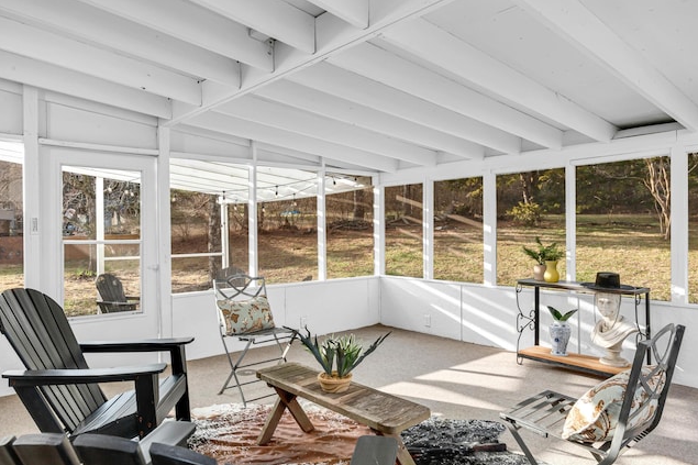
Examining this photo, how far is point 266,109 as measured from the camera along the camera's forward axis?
4.32m

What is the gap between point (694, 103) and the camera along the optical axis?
3.79m

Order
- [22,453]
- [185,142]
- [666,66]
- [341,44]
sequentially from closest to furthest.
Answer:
1. [22,453]
2. [341,44]
3. [666,66]
4. [185,142]

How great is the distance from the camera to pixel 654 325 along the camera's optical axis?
4329 mm

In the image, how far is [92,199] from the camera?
433 centimetres

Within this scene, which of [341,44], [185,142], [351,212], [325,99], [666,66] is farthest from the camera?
[351,212]

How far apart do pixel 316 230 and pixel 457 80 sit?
448 centimetres

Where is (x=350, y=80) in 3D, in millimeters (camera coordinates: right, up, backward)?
(8, 1143, -3527)

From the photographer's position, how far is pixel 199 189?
560cm

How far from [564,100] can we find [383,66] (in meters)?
1.68

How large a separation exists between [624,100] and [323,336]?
4191mm

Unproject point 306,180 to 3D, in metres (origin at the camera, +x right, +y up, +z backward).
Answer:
(-0.58, 0.70, -6.35)

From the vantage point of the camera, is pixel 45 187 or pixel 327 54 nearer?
pixel 327 54

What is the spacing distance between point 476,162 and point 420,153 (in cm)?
70

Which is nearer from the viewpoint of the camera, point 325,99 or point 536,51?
point 536,51

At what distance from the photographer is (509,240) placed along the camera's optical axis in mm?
5627

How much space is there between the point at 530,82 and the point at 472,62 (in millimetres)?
726

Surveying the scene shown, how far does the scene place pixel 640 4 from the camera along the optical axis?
7.68 ft

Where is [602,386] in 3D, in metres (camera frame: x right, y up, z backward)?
(1.14, -0.69, -2.10)

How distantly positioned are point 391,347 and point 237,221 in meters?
2.45

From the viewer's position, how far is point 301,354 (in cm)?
517

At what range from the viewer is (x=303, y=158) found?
20.0 ft

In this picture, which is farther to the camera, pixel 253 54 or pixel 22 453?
pixel 253 54
